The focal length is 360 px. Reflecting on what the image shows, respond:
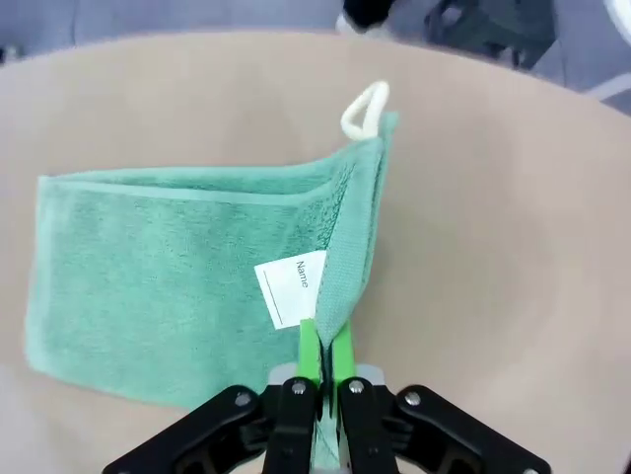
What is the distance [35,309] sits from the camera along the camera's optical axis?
248 millimetres

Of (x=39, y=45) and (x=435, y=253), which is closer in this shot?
(x=435, y=253)

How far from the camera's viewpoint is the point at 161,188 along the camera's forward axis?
0.798ft

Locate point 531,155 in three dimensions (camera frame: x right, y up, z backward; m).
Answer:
(0.176, 0.073, -0.250)

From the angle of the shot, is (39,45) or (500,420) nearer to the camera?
(500,420)

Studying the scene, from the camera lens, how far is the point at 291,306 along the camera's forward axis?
13.9cm

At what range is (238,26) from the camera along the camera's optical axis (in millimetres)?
1093

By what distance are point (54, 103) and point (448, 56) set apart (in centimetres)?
33.9

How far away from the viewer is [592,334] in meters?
0.26

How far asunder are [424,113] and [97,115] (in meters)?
0.26

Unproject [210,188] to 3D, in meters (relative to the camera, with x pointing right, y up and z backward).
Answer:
(-0.075, 0.040, -0.243)

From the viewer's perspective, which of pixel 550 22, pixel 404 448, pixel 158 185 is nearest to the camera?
pixel 404 448

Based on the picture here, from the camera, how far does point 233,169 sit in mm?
243

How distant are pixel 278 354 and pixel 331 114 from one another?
17.7cm

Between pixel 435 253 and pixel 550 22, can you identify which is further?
pixel 550 22

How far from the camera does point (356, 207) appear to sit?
12.8 centimetres

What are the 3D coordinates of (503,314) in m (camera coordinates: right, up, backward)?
(0.149, -0.056, -0.256)

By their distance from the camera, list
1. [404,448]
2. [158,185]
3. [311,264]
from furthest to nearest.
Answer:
[158,185] → [311,264] → [404,448]

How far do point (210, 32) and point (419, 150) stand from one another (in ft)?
0.62

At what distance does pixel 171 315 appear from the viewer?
0.817ft

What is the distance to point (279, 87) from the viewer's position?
0.801ft

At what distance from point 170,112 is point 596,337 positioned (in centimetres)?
42.5

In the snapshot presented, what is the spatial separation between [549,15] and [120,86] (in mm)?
1038
